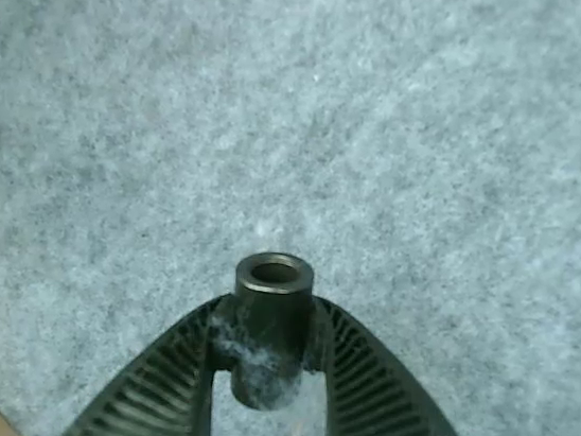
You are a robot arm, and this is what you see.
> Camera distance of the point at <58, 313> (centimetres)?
Its depth is about 17.3 cm.
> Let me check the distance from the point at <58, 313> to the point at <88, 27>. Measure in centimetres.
It comes to 10.0 cm.
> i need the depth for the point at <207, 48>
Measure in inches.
It's about 5.9 in away.
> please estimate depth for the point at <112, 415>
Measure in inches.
Looks like 3.2 in.
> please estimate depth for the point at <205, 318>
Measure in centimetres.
The depth is 10.6 cm.
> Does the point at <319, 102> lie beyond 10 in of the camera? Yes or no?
No
